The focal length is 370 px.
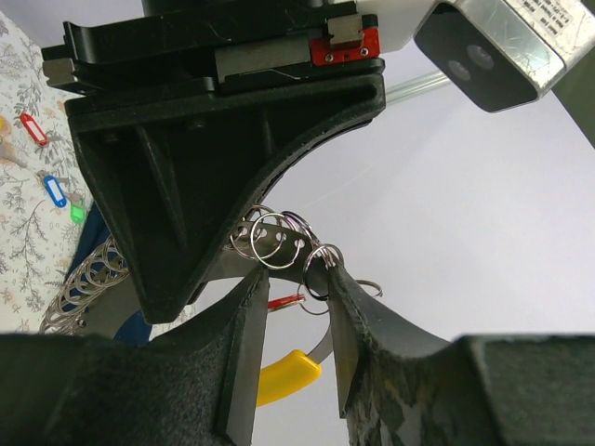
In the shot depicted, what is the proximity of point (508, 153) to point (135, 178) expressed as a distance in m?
0.90

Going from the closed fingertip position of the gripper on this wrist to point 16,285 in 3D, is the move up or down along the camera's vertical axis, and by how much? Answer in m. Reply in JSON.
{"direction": "down", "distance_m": 0.051}

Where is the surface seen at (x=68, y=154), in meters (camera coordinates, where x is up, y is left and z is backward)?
(0.117, 0.375, -0.581)

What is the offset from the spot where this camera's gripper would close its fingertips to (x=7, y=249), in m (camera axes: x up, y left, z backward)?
(-0.008, 0.350, -0.281)

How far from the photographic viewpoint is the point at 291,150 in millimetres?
113

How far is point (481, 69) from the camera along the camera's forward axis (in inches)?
4.51

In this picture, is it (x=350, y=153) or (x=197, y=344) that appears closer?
(x=197, y=344)

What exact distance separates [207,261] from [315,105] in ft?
0.22

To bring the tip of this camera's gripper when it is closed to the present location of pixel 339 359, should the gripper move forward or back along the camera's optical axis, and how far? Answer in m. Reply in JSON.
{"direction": "back", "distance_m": 0.046}

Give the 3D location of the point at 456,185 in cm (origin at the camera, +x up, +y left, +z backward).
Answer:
(9.6, -35.4, -82.6)

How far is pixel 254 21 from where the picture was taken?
0.10m

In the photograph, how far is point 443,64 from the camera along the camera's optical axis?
0.13 metres

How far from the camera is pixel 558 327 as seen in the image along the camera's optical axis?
65.7cm

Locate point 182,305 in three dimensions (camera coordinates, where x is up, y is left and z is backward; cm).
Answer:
(-3.0, 4.6, -14.2)

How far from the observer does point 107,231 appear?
0.58m

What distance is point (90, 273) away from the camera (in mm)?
152

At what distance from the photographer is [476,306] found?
27.74 inches

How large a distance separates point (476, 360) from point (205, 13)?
107mm

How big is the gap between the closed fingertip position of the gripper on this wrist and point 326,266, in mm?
12

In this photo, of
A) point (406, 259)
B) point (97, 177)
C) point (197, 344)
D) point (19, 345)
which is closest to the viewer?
point (19, 345)

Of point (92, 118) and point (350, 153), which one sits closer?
point (92, 118)

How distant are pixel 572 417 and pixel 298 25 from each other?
102 millimetres

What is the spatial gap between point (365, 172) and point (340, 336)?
82.4cm

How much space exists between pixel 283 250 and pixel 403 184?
29.91 inches

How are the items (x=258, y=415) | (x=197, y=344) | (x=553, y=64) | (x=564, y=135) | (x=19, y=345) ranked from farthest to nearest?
(x=564, y=135) > (x=258, y=415) > (x=553, y=64) > (x=197, y=344) > (x=19, y=345)

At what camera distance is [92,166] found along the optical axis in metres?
0.12

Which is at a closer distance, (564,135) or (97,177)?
(97,177)
